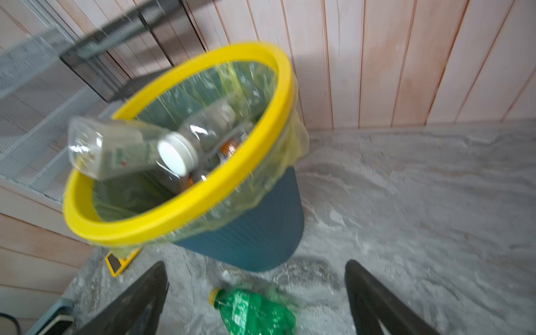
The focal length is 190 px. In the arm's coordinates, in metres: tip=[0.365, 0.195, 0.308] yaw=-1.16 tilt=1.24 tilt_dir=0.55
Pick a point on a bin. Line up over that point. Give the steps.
Bin: pixel (246, 232)
Going straight down, the gripper lands at: (321, 322)
Error right in the image: about -0.044 m
Error up in the image: about 0.064 m
Image right, in the arm's axes = (cos(yaw), sin(yaw)) = (cos(-1.16), sin(-1.16)) = (0.399, -0.917)
Image up, in the arm's axes = (-sin(yaw), cos(yaw)) = (0.917, 0.399)
Move = error right * image right + error up * image up = -0.044 * (0.399, -0.917) + 0.064 * (0.917, 0.399) = (0.041, 0.066) m
Goal = tip + move = (0.365, 0.195) + (0.041, 0.066) = (0.406, 0.261) m
Distance to move = sqrt(0.041^2 + 0.066^2) = 0.078 m
Already lined up (within 0.02 m)? 0.078 >= 0.02, so no
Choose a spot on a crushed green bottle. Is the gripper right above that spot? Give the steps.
Crushed green bottle: pixel (255, 313)
Going straight down, the gripper lands at: (321, 322)
Error right in the image: about -0.096 m
Error up in the image: about 0.011 m
Image right, in the arm's axes = (cos(yaw), sin(yaw)) = (cos(-1.16), sin(-1.16)) = (0.399, -0.917)
Image up, in the arm's axes = (-sin(yaw), cos(yaw)) = (0.917, 0.399)
Move = error right * image right + error up * image up = -0.096 * (0.399, -0.917) + 0.011 * (0.917, 0.399) = (-0.028, 0.092) m
Goal = tip + move = (0.365, 0.195) + (-0.028, 0.092) = (0.337, 0.287) m
Distance to move = sqrt((-0.028)^2 + 0.092^2) = 0.096 m
Lined up (within 0.02 m)? 0.096 >= 0.02, so no
